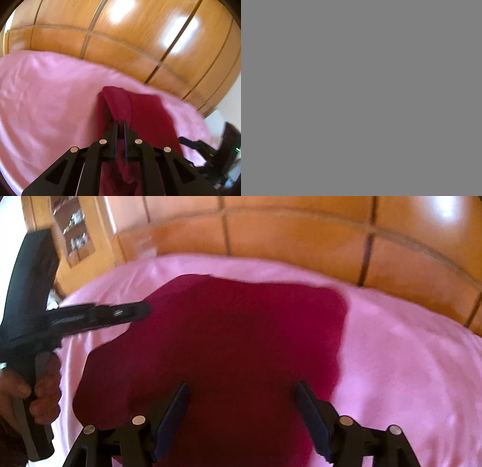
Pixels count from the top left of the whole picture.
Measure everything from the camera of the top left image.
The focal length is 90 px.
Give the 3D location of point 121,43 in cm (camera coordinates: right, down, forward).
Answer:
(0.1, -26.3, 36.8)

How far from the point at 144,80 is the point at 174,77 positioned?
196mm

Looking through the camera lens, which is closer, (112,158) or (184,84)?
(112,158)

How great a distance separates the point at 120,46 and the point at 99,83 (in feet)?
0.714

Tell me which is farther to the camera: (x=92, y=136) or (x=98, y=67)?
(x=98, y=67)

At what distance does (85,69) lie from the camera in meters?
0.320

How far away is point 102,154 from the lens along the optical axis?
2.59 inches

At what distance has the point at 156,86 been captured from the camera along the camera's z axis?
20.85 inches

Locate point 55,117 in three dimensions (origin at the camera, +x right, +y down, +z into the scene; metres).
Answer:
(-0.144, 0.037, 0.165)

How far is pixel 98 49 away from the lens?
1.252 feet

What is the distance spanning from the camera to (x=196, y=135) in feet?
1.269

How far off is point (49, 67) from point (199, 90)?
943 mm

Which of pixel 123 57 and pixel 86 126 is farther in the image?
pixel 123 57

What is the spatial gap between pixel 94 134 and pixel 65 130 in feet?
0.218

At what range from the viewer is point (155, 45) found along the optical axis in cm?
37.1

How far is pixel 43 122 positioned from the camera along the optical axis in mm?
141

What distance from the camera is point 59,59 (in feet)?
0.933
